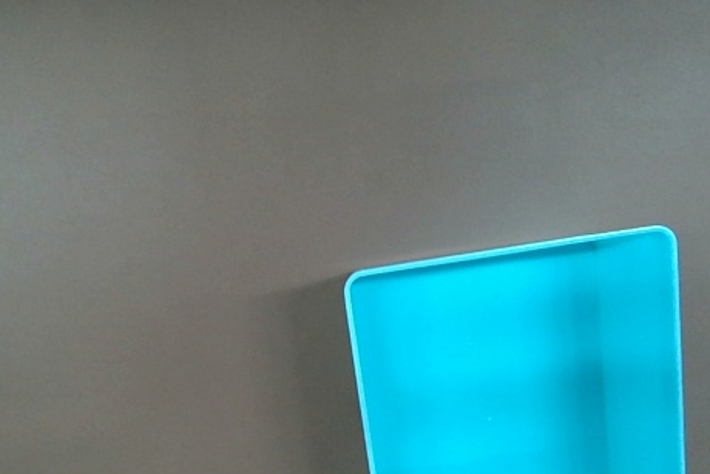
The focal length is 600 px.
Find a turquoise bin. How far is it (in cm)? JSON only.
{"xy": [517, 369], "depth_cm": 54.3}
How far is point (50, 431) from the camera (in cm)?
55.5
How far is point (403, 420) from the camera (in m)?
0.55
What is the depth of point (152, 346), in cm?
54.1
